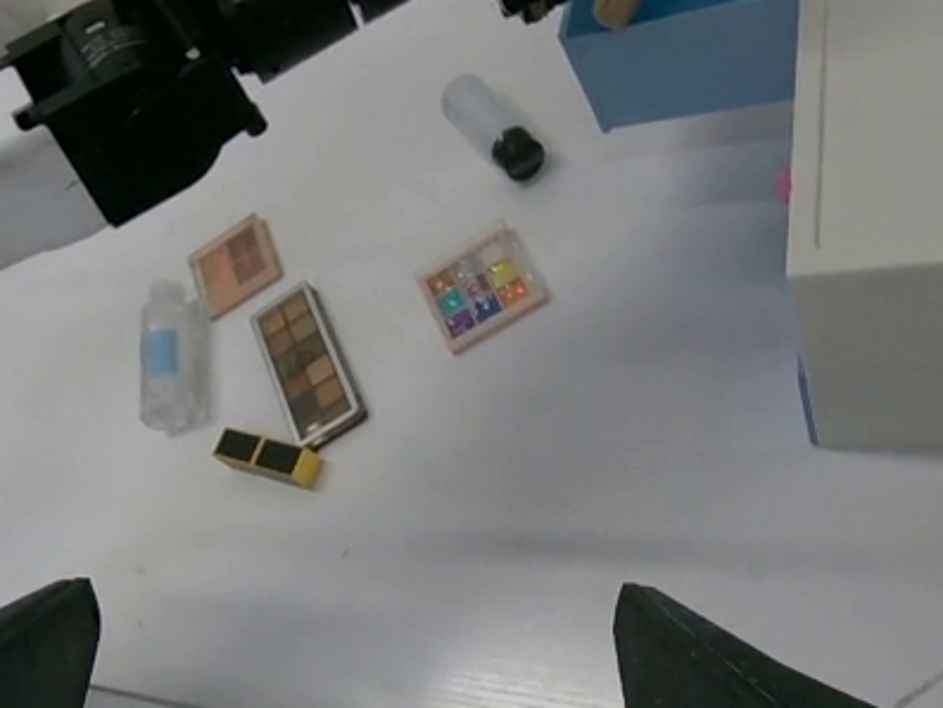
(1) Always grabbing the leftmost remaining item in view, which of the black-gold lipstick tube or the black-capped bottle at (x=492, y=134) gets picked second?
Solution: the black-capped bottle
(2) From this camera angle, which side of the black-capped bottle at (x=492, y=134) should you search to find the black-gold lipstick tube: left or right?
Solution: left
